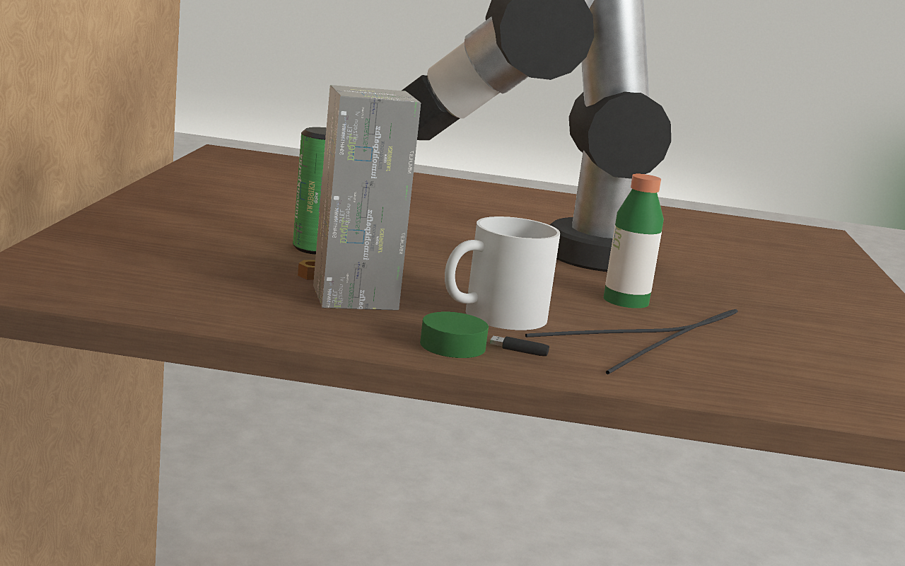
What length does the bottle have in cm? Just the number. 14.0
Ignore everything else; how wide is the bottle in cm? Just the number. 4.8
What's the distance from my viewpoint to the bottle in cm? Just the number. 118.3
